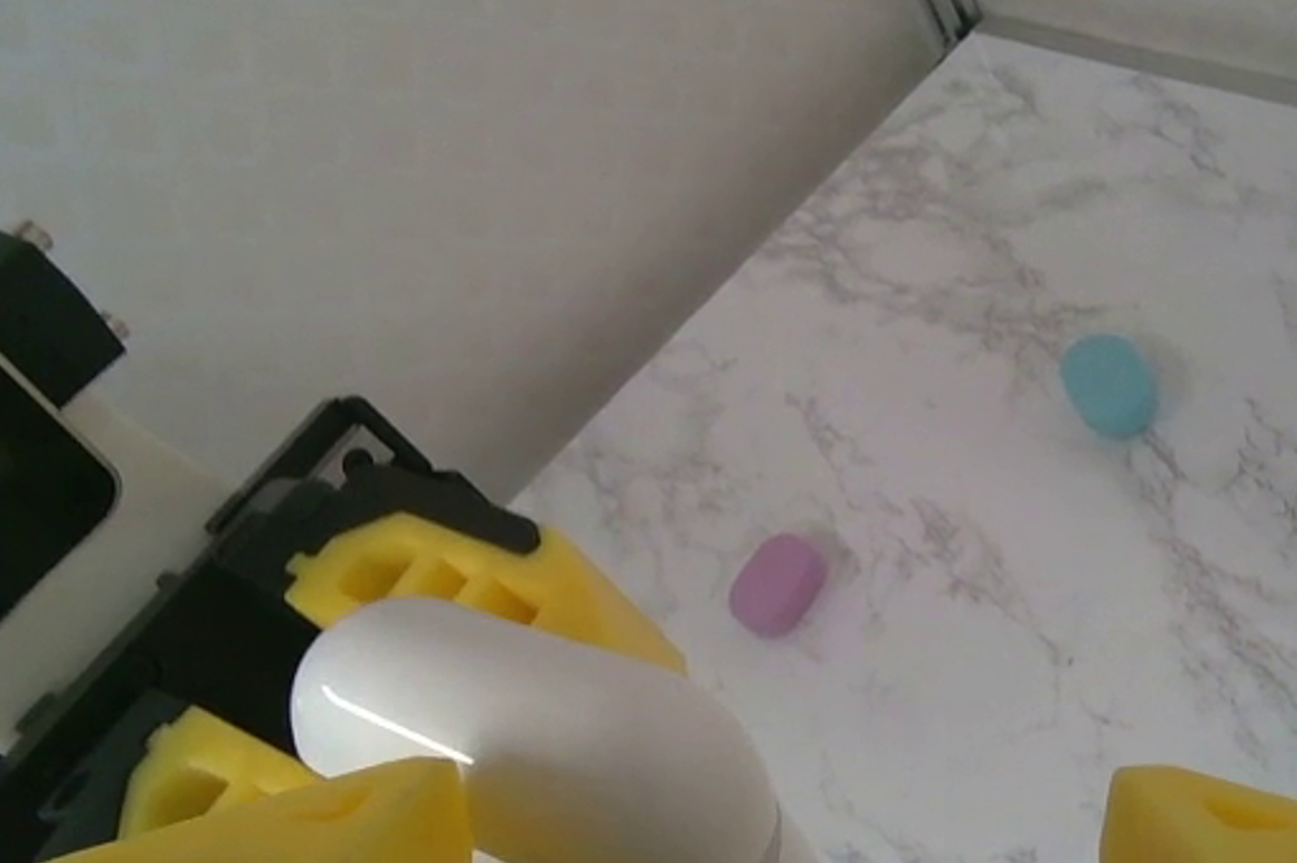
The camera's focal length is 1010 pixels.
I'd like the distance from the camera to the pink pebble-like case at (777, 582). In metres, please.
The camera is 0.563 m from the pink pebble-like case at (777, 582).
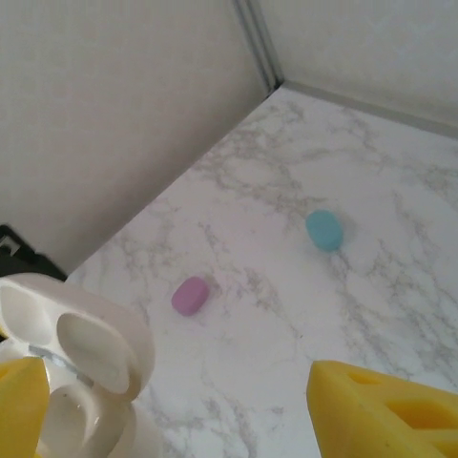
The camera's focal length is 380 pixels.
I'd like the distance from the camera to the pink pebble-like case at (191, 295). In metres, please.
The camera is 0.556 m from the pink pebble-like case at (191, 295).
